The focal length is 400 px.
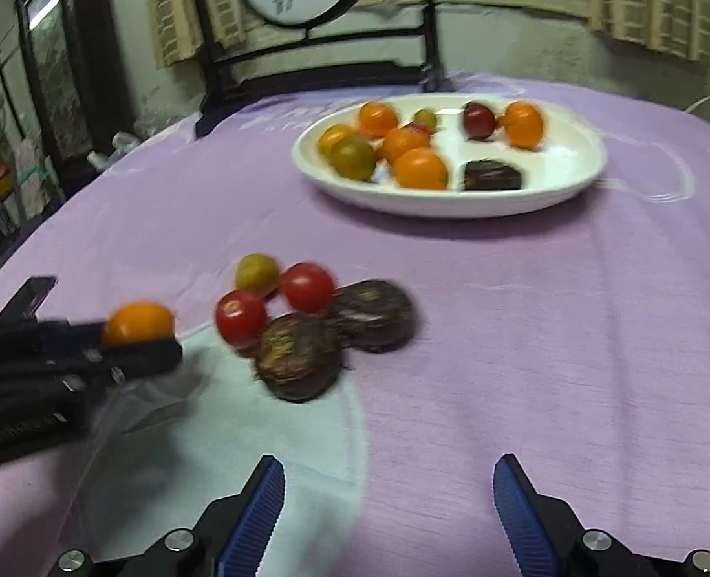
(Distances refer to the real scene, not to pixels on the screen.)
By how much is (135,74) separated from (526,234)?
1.74m

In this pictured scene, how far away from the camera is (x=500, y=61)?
917mm

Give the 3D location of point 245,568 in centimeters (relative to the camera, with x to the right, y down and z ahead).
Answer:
(-2.7, 6.2, 7.2)

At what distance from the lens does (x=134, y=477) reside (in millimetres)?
153

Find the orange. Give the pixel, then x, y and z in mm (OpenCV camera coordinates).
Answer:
[139,322], at (-100, 12, 166)

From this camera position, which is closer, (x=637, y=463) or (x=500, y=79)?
(x=637, y=463)

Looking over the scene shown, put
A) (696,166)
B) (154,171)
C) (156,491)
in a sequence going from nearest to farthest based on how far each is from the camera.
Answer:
1. (156,491)
2. (696,166)
3. (154,171)

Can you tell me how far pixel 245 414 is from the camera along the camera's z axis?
173 millimetres

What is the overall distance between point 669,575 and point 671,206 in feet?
0.98

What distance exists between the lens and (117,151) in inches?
44.62

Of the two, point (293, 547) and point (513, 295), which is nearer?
point (293, 547)

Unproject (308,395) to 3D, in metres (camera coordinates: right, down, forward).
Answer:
(-0.021, 0.046, 0.170)

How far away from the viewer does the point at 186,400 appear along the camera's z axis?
0.18m

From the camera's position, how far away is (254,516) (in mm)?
85

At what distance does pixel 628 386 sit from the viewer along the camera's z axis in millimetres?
147

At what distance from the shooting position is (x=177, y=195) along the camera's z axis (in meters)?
0.38

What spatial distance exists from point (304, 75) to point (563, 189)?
44.5cm

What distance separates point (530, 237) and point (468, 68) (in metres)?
0.96
